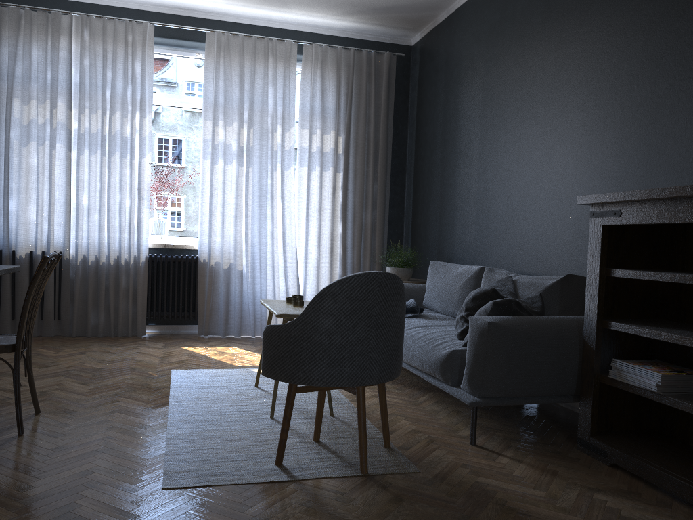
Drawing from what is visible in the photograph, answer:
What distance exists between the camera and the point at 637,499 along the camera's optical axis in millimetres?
2244

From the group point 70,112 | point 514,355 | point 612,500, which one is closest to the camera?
point 612,500

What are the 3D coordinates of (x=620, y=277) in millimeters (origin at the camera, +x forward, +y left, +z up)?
(2760, -1262, -38)

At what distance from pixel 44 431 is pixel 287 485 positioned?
4.14ft

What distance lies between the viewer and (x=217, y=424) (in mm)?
2931

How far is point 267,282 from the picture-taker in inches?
222

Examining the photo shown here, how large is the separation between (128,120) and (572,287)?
4.02 meters

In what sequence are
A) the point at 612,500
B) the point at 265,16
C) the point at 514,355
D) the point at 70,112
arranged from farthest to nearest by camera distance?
the point at 265,16, the point at 70,112, the point at 514,355, the point at 612,500

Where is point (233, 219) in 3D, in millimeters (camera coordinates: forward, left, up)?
(5574, 1053, 463)

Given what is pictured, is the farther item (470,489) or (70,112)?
(70,112)

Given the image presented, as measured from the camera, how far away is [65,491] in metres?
2.12

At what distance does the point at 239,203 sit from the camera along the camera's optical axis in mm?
5531

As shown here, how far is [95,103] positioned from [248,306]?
222 centimetres

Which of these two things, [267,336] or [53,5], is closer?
[267,336]

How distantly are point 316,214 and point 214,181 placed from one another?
100 centimetres

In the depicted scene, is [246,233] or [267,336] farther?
[246,233]

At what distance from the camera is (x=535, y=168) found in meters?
3.92

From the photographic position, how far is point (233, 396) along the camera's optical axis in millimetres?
3471

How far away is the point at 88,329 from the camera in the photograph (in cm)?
525

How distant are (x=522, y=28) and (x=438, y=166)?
1.52 m

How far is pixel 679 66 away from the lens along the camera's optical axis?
2.80m

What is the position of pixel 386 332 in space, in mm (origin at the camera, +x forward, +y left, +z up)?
(2397, -161, -252)

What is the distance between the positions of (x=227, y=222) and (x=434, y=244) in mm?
1907
